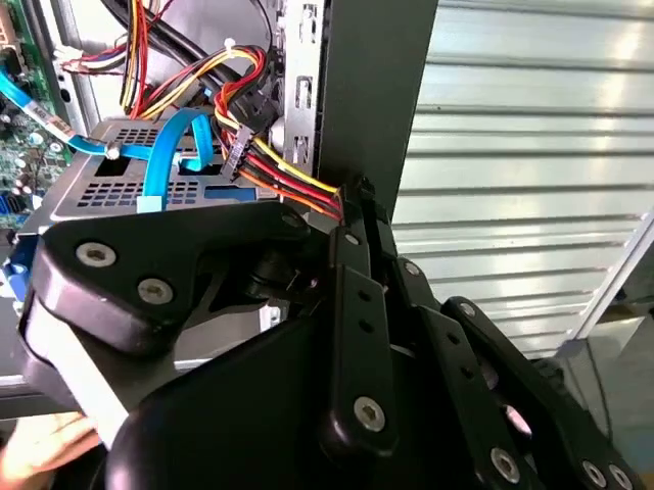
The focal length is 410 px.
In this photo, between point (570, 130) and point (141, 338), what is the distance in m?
0.426

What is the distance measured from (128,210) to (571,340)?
0.641m

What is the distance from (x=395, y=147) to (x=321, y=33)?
5.1cm

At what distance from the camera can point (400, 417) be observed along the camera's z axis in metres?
0.076

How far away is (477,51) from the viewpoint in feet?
1.041

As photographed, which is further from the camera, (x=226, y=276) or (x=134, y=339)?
(x=226, y=276)

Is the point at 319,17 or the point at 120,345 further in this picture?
the point at 319,17

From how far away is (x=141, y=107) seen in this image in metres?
0.239

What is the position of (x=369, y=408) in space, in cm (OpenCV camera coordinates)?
(0.7, 2.7, 6.6)

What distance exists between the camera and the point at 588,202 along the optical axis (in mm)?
439

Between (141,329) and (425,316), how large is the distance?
2.53 inches

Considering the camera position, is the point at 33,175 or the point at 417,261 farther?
the point at 417,261

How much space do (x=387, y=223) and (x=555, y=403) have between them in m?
0.077

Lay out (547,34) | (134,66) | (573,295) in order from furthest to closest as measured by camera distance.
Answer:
(573,295) → (547,34) → (134,66)

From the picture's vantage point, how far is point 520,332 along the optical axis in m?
0.561

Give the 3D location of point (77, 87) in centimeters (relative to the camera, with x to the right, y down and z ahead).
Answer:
(-17.2, -10.8, 27.7)

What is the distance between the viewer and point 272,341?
0.079 meters

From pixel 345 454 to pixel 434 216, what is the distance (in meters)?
0.377

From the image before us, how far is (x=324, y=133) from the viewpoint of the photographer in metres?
0.152

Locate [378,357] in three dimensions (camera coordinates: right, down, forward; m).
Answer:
(0.010, 0.022, 0.077)

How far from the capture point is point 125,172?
234mm

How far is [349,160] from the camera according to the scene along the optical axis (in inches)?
6.33

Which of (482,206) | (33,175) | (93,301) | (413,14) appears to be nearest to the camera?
(93,301)
